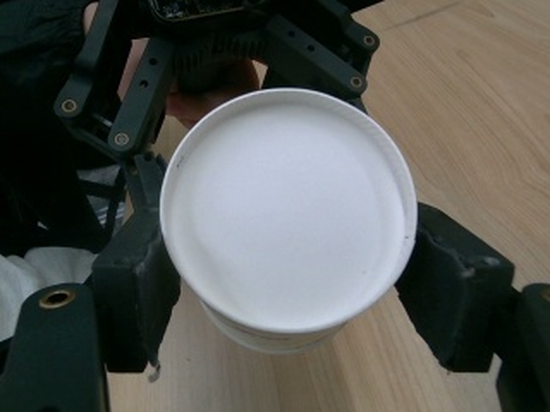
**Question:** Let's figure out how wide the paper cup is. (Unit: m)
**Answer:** 0.055 m wide.

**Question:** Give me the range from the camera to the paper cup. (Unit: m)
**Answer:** 0.084 m.

